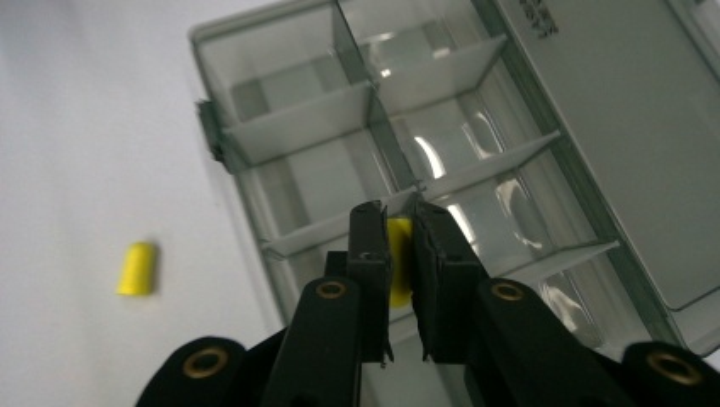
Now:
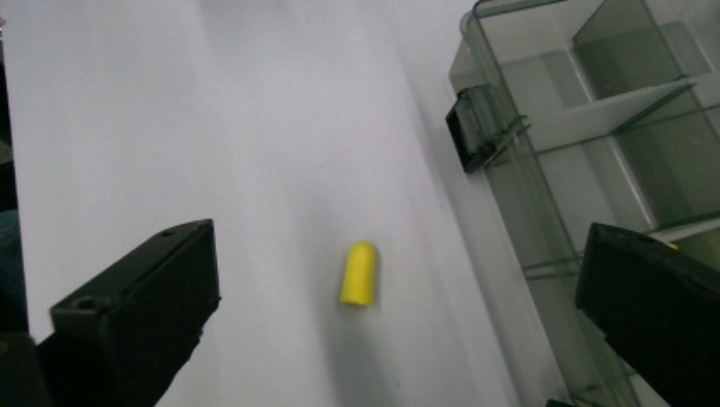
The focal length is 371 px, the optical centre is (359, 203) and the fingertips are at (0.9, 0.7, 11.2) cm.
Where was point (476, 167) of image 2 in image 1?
[229, 168]
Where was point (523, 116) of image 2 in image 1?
[226, 126]
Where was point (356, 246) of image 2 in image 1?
[131, 247]
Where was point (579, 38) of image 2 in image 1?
[337, 45]
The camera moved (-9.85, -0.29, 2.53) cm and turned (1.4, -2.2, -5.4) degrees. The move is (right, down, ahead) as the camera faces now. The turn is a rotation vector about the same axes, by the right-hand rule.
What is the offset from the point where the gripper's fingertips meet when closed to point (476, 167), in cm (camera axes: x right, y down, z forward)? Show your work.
Same point in image 1: (229, 168)
Lens distortion: small
With the camera's turn undone = (229, 168) rotated by (-1.4, 2.2, 5.4) degrees = (248, 166)
Shift in x = 248 − 476 = -228 px
Pixels from centre = 248 − 359 = -111 px
Depth = (focal length × move right − pixels from centre × move ahead) / shift = (371 × (-9.85) − (-111) × 2.53) / (-228) = (-3654.35 − (-280.83)) / (-228) = -3373.52 / (-228) = 14.8 cm
Right of the camera = (x − centre x) × depth / focal length = (476 − 359) × 14.8 / 371 = 4.7 cm
Down from the camera = (y − centre y) × depth / focal length = (167 − 203) × 14.8 / 371 = -1.4 cm
Offset = (right, down, depth) − fingertips = (4.7, -1.4, 14.8) − (0.9, 0.7, 11.2) = (3.8, -2.1, 3.6) cm
Is that point where the fingertips would close? no
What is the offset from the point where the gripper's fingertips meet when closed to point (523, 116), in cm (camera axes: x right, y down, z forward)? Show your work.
Same point in image 1: (226, 126)
Lens distortion: small
With the camera's turn undone = (226, 126) rotated by (-1.4, 2.2, 5.4) degrees = (250, 125)
Shift in x = 250 − 523 = -273 px
Pixels from centre = 250 − 359 = -109 px
Depth = (focal length × move right − pixels from centre × move ahead) / shift = (371 × (-9.85) − (-109) × 2.53) / (-273) = (-3654.35 − (-275.77)) / (-273) = -3378.58 / (-273) = 12.4 cm
Right of the camera = (x − centre x) × depth / focal length = (523 − 359) × 12.4 / 371 = 5.5 cm
Down from the camera = (y − centre y) × depth / focal length = (116 − 203) × 12.4 / 371 = -2.9 cm
Offset = (right, down, depth) − fingertips = (5.5, -2.9, 12.4) − (0.9, 0.7, 11.2) = (4.6, -3.6, 1.2) cm
Is that point where the fingertips would close? no
